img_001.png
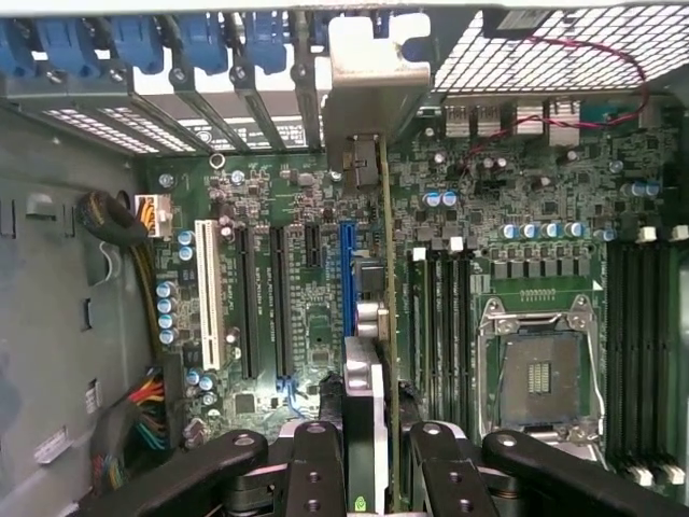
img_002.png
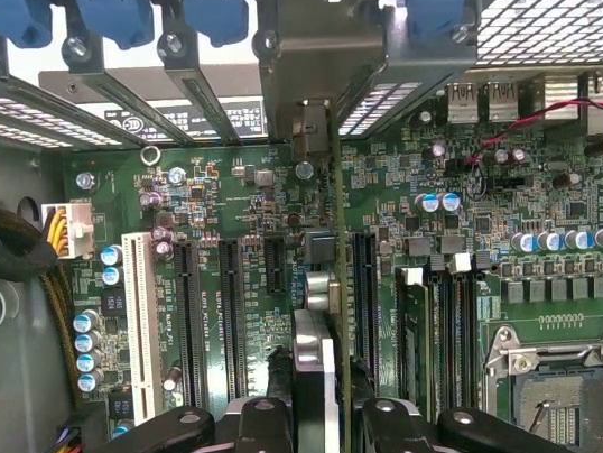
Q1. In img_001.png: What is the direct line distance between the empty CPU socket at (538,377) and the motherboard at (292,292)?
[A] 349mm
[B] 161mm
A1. [B]

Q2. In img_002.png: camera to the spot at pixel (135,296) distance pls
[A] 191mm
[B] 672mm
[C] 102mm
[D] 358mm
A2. [A]

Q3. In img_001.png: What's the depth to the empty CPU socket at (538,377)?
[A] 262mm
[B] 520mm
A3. [A]

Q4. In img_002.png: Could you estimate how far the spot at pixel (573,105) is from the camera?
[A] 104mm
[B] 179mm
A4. [B]

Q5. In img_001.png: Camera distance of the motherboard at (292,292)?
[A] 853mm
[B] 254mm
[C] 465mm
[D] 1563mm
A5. [B]

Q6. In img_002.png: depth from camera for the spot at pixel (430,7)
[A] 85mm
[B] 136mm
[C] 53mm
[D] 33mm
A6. [A]

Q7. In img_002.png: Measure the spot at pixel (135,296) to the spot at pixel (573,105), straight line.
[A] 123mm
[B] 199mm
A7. [B]

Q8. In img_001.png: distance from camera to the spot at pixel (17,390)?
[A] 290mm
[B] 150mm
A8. [B]

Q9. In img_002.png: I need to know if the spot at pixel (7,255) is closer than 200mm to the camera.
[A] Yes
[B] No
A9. [A]

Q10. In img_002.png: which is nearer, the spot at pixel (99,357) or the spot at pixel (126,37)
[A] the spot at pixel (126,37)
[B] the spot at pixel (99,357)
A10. [A]

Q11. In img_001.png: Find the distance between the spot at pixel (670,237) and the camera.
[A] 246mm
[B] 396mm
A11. [A]

